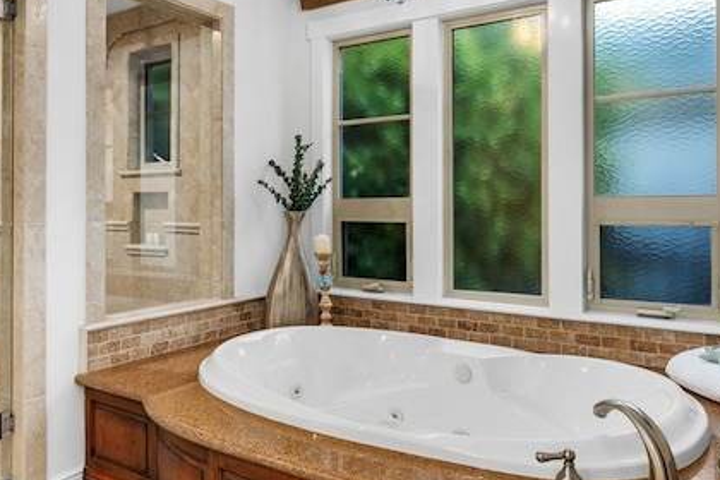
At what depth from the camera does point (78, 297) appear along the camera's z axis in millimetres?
2483

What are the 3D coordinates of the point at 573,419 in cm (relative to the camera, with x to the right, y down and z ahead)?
(83, 70, 251)

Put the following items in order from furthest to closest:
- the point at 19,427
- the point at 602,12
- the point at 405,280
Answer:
the point at 405,280, the point at 602,12, the point at 19,427

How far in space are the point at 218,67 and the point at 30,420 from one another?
1.94 metres

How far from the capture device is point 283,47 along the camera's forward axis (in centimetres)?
361

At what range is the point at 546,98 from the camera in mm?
2966

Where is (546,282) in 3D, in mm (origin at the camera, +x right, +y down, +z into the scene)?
(884, 196, 3022)

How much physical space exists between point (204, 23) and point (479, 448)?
252 cm

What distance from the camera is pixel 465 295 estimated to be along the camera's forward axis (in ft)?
10.7

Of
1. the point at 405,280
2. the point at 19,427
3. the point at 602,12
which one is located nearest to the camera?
the point at 19,427

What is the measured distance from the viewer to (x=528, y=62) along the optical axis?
3039mm

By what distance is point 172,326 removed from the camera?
291 cm

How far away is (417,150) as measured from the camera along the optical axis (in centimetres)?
327

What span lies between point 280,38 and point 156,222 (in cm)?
140

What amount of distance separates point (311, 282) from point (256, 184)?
2.11 ft

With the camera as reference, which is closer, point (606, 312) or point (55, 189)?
point (55, 189)

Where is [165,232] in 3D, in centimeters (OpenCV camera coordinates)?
(-98, -4, 299)

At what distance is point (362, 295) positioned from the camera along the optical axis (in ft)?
11.3

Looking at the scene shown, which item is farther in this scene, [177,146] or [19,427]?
[177,146]

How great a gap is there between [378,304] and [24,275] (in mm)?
1815

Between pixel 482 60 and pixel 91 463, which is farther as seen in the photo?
pixel 482 60

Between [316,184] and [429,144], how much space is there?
2.40 ft

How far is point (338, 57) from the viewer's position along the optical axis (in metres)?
3.61
